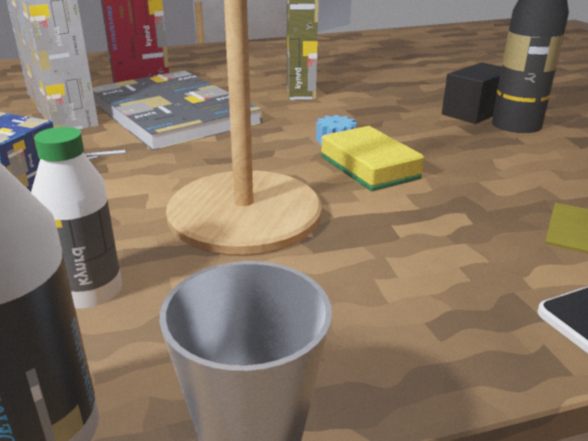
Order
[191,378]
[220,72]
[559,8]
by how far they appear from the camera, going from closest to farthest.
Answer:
[191,378] → [559,8] → [220,72]

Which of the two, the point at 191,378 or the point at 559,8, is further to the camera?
the point at 559,8

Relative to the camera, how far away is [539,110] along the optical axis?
71.4 centimetres

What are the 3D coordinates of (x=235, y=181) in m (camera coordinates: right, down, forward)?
(-0.053, -0.035, 0.519)

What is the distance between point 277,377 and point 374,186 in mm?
355

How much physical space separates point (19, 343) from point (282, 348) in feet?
0.465

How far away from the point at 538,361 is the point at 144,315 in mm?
268

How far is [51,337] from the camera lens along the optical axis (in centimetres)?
27.1

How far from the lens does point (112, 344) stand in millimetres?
387

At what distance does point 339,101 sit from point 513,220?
367mm

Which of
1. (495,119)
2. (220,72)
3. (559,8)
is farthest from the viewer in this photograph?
(220,72)

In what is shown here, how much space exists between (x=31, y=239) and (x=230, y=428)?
129mm

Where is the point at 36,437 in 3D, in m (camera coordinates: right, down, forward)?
(-0.130, 0.110, 0.286)

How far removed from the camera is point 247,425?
275 millimetres

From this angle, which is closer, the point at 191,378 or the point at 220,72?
the point at 191,378

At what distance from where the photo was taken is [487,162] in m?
0.651

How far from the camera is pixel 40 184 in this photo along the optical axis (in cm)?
37.8

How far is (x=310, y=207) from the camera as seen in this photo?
52.9cm

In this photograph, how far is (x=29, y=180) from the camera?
56.7cm

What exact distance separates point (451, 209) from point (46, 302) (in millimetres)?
397

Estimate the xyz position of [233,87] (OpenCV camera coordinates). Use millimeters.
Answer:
(-50, -110, 474)

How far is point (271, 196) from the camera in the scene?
547 millimetres
